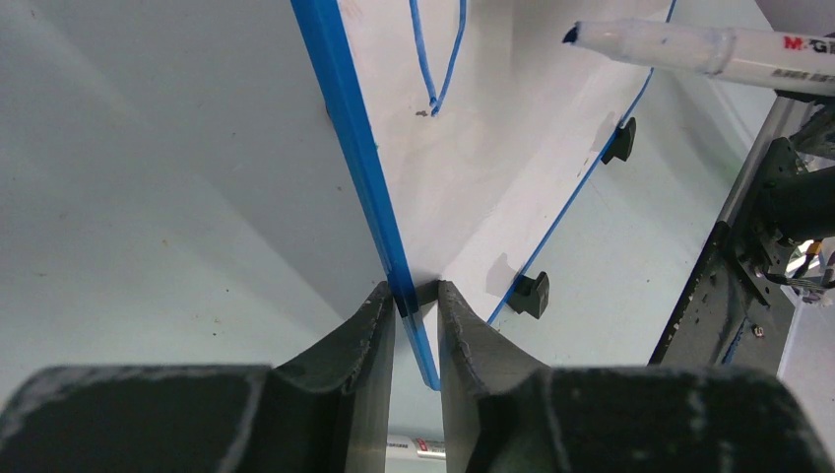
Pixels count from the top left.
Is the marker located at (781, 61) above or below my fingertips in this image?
above
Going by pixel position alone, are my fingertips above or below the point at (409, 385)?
above
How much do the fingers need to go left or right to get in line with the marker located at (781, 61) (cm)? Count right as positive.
7.4
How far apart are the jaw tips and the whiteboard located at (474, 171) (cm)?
4.6
